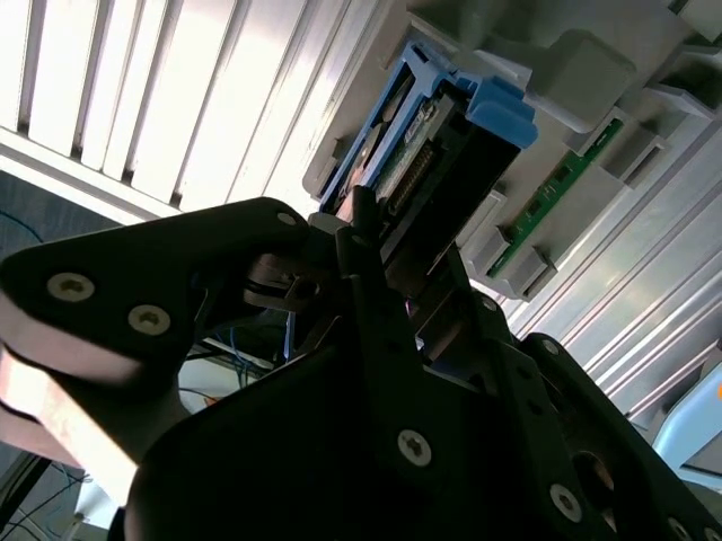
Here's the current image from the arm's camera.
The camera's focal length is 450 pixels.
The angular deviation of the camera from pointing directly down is 31 deg.
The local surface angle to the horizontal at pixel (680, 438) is 3 deg.
